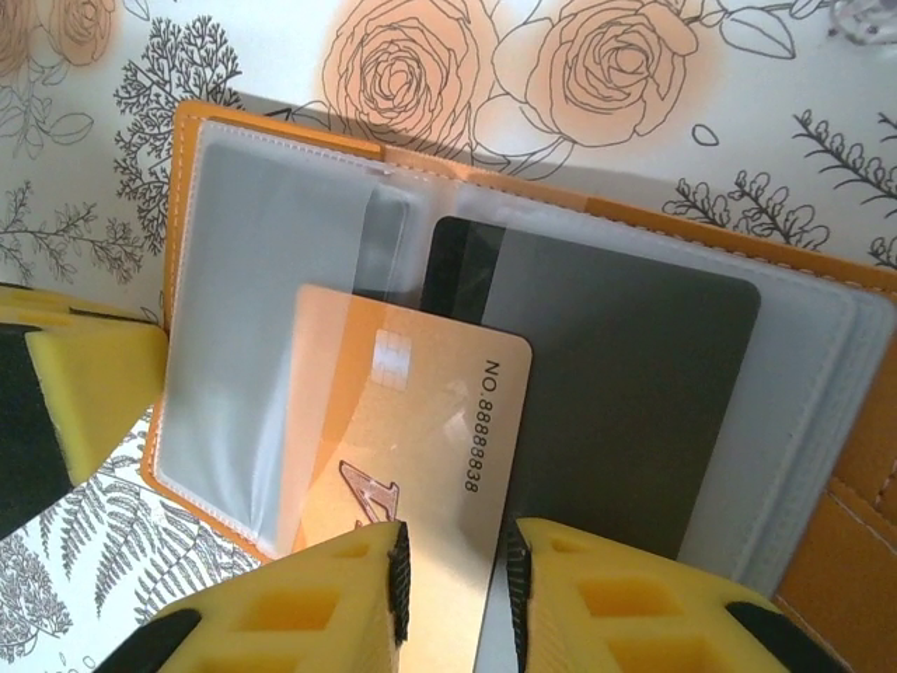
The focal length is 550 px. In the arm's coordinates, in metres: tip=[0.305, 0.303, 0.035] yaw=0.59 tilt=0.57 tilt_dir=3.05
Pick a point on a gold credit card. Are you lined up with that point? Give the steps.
Gold credit card: pixel (407, 407)
Where the gripper would land: (475, 529)
Offset right in the picture ≈ -0.015 m
Offset up in the picture ≈ 0.021 m
Picture right, in the arm's axes = (cos(yaw), sin(yaw)) = (cos(0.59), sin(0.59)) = (0.831, 0.556)
Picture up, in the arm's axes = (-sin(yaw), cos(yaw)) = (-0.556, 0.831)
Move = offset right × picture right + offset up × picture up = -0.015 × (0.831, 0.556) + 0.021 × (-0.556, 0.831) = (-0.024, 0.009) m
Goal = tip + move = (0.305, 0.303) + (-0.024, 0.009) = (0.281, 0.312) m
Length of the move = √((-0.024)² + 0.009²) = 0.026 m
Lined up (within 0.02 m)? 0.026 ≥ 0.02, so no
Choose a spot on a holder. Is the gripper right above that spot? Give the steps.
Holder: pixel (189, 140)
Where the gripper would land: (475, 529)
Offset right in the picture ≈ -0.075 m
Offset up in the picture ≈ 0.079 m
Picture right, in the arm's axes = (cos(yaw), sin(yaw)) = (cos(0.59), sin(0.59)) = (0.831, 0.556)
Picture up, in the arm's axes = (-sin(yaw), cos(yaw)) = (-0.556, 0.831)
Move = offset right × picture right + offset up × picture up = -0.075 × (0.831, 0.556) + 0.079 × (-0.556, 0.831) = (-0.106, 0.024) m
Goal = tip + move = (0.305, 0.303) + (-0.106, 0.024) = (0.199, 0.327) m
Length of the move = √((-0.106)² + 0.024²) = 0.109 m
Lined up (within 0.02 m)? 0.109 ≥ 0.02, so no
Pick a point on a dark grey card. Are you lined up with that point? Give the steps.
Dark grey card: pixel (617, 407)
Where the gripper would land: (475, 529)
Offset right in the picture ≈ 0.025 m
Offset up in the picture ≈ 0.024 m
Picture right, in the arm's axes = (cos(yaw), sin(yaw)) = (cos(0.59), sin(0.59)) = (0.831, 0.556)
Picture up, in the arm's axes = (-sin(yaw), cos(yaw)) = (-0.556, 0.831)
Move = offset right × picture right + offset up × picture up = 0.025 × (0.831, 0.556) + 0.024 × (-0.556, 0.831) = (0.007, 0.034) m
Goal = tip + move = (0.305, 0.303) + (0.007, 0.034) = (0.312, 0.337) m
Length of the move = √(0.007² + 0.034²) = 0.035 m
Lined up (within 0.02 m)? 0.035 ≥ 0.02, so no
